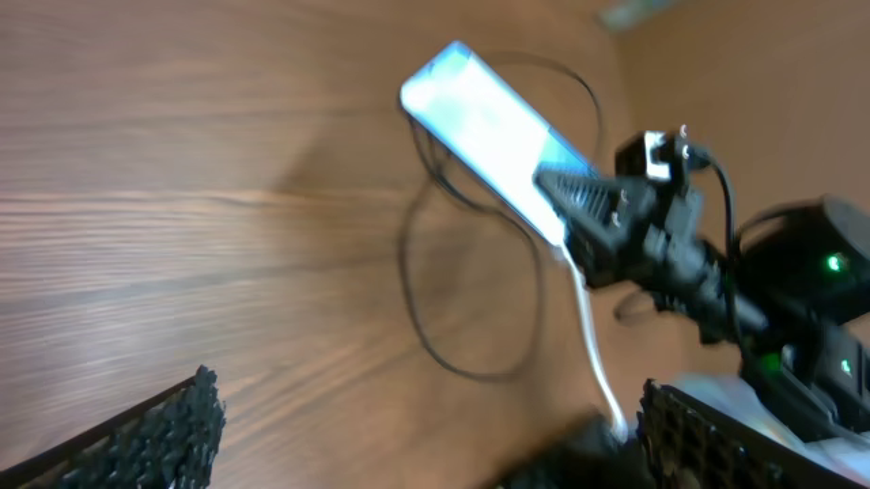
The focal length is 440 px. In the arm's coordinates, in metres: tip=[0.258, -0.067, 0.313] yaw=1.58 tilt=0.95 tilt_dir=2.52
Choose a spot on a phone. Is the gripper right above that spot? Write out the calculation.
Phone: pixel (457, 99)
Spot straight below the gripper: (163, 369)
Gap right in the picture ≈ 0.137 m
Gap up in the picture ≈ 0.203 m
Picture right, in the arm's axes = (cos(yaw), sin(yaw)) = (cos(1.58), sin(1.58)) = (-0.009, 1.000)
Picture up, in the arm's axes = (-sin(yaw), cos(yaw)) = (-1.000, -0.009)
Move = gap right × picture right + gap up × picture up = 0.137 × (-0.009, 1.000) + 0.203 × (-1.000, -0.009) = (-0.204, 0.135) m
New position = tip + move = (0.258, -0.067) + (-0.204, 0.135) = (0.054, 0.068) m
Length of the move = √((-0.204)² + 0.135²) = 0.245 m
Lined up (within 0.02 m)? 0.245 ≥ 0.02, so no
